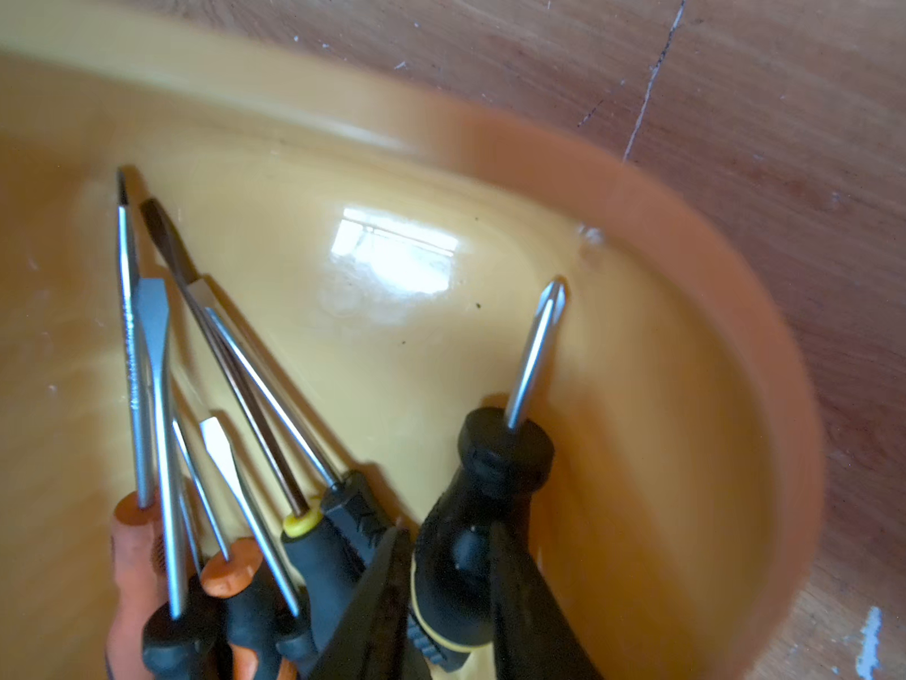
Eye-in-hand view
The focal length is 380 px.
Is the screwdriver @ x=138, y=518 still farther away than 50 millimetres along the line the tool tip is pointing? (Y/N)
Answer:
N
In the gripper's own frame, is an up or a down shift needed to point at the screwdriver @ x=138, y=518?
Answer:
down
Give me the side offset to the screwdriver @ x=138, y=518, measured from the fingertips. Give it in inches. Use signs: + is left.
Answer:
4.2
